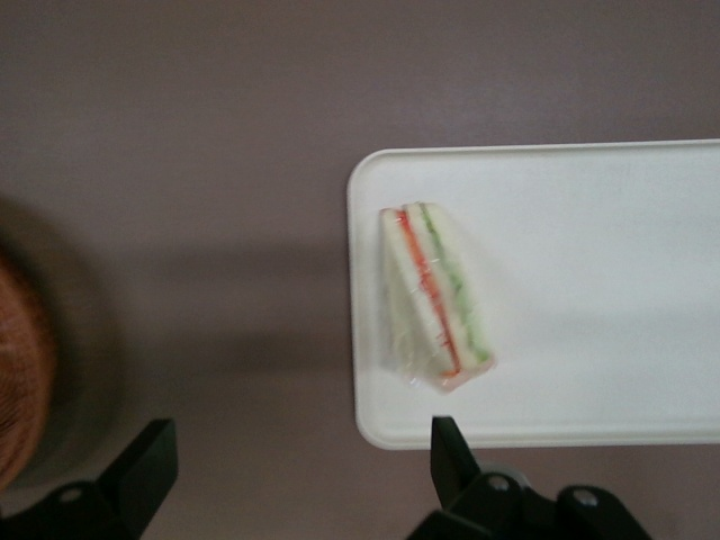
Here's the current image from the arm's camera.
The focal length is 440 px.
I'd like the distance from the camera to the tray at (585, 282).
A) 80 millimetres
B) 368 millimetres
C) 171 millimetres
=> B)
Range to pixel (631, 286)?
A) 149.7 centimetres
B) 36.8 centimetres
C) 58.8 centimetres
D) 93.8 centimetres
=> B)
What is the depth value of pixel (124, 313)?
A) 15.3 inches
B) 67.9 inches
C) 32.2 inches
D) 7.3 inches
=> A)
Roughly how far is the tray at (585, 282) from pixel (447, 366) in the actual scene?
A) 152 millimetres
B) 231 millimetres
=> A)
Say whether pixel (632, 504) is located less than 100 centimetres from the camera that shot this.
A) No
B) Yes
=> B)
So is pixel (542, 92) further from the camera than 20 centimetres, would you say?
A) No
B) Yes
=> B)
